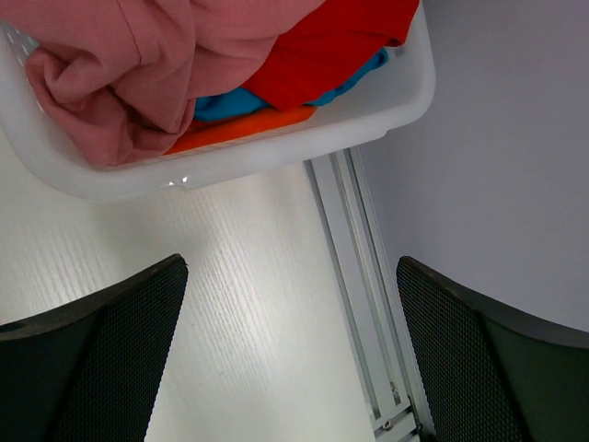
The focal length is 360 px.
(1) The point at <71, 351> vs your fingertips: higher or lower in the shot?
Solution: lower
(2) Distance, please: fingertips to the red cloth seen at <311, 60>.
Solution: about 5.5 inches
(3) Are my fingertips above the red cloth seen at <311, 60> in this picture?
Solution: no
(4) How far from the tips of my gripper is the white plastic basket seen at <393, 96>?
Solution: about 7.0 inches
